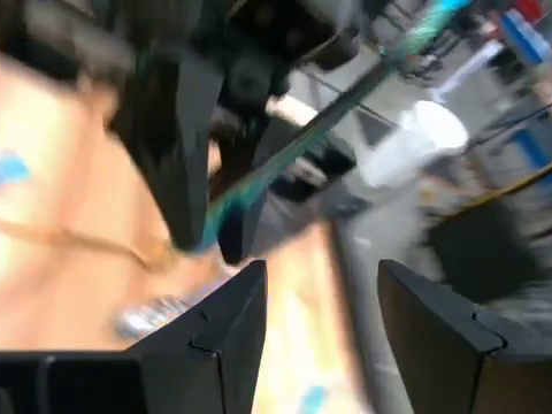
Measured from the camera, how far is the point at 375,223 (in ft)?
7.452

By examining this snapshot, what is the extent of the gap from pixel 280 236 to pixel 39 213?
0.303 m

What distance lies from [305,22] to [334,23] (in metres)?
0.014

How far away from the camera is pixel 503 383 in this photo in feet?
0.179

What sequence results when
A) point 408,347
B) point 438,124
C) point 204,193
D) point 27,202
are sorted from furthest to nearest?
point 438,124 > point 27,202 > point 204,193 > point 408,347

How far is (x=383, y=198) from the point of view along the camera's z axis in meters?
2.501

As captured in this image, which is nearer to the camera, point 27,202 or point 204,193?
point 204,193

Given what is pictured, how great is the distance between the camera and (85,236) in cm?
39.9

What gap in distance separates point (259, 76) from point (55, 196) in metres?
0.313

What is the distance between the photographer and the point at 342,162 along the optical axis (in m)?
0.237

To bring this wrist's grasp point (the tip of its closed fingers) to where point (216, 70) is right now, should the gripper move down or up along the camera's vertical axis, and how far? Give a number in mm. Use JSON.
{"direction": "up", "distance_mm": 77}

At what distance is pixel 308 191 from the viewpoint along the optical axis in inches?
10.16

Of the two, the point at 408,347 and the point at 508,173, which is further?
the point at 508,173

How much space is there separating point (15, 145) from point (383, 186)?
2418 millimetres

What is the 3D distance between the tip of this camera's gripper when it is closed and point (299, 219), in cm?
49.9

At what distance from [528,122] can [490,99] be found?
0.805 meters

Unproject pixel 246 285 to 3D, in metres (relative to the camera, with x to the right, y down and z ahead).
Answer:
(-0.007, 0.018, 0.085)

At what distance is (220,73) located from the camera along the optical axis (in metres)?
0.162

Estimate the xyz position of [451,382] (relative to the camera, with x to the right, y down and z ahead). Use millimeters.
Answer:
(34, 33, 69)

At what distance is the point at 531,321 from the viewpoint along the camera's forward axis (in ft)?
7.541

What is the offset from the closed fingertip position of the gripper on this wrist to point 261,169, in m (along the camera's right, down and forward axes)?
(-0.022, -0.035, 0.058)

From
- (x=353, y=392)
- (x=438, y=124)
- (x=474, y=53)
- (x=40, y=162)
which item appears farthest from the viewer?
(x=474, y=53)

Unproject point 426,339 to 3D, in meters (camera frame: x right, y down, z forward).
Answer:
(0.032, 0.029, 0.078)

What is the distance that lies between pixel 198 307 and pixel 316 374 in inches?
17.69

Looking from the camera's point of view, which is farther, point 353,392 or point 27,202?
point 353,392

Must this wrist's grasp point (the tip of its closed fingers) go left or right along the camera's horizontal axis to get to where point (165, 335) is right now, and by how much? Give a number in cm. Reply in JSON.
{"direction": "left", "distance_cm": 3.5}

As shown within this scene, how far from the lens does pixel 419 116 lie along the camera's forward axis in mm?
2122
